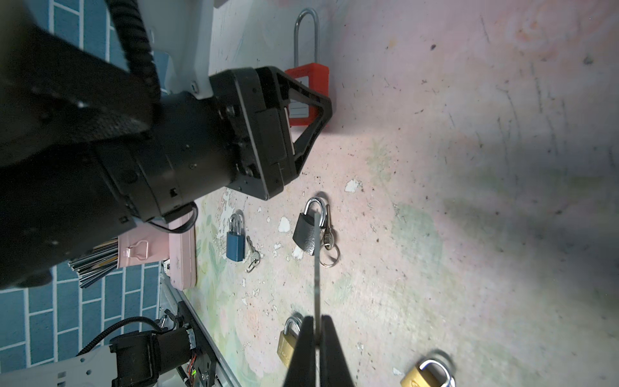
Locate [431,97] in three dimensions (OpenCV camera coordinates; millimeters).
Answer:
(78, -66, 146)

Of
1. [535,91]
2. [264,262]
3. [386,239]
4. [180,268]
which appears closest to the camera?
[535,91]

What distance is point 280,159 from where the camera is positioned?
128mm

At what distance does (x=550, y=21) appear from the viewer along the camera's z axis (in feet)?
0.357

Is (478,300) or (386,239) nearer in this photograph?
(478,300)

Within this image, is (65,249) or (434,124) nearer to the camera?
(65,249)

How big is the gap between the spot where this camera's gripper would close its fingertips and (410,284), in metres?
0.092

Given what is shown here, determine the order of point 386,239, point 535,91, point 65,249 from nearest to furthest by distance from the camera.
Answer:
point 65,249 < point 535,91 < point 386,239

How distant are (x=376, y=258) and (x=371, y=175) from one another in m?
0.063

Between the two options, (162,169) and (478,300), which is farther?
(478,300)

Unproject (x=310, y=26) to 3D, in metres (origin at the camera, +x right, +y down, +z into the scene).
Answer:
(-0.004, -0.170, 0.225)

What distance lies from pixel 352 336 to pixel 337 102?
0.640 feet

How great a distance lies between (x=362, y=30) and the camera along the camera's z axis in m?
0.182

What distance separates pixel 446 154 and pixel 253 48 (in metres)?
0.291

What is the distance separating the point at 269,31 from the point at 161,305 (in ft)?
2.460

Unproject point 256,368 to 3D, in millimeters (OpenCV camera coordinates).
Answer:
(-80, 211, 297)

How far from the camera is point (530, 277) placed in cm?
11.3

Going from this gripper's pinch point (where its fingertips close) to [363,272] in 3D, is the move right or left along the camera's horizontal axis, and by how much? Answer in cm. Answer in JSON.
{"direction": "right", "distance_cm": 4.1}

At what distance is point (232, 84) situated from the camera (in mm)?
104

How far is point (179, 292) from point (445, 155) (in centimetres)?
62.6

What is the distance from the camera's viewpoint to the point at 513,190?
0.387 ft

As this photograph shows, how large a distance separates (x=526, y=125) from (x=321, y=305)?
0.196 m

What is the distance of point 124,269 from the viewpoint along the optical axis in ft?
1.968

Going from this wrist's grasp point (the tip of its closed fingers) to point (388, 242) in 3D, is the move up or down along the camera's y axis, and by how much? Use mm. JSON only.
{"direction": "up", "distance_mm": 22}

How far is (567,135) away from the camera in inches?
4.12

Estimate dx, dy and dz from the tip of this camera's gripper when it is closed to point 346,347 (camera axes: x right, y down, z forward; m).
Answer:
(0.029, 0.070, 0.099)

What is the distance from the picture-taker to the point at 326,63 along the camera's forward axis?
20.9 cm
